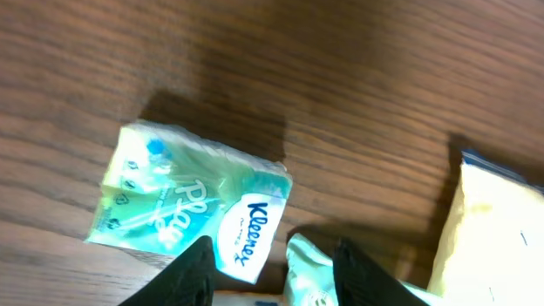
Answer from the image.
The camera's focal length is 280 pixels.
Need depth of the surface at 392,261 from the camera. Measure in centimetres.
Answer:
17.3 cm.
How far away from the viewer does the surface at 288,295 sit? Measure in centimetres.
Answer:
14.9 cm.
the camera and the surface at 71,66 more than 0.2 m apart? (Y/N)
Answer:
N.
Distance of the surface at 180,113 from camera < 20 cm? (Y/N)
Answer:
Y.
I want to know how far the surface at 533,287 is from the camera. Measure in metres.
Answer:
0.141 m.
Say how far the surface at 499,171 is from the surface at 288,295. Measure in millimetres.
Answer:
134 mm.
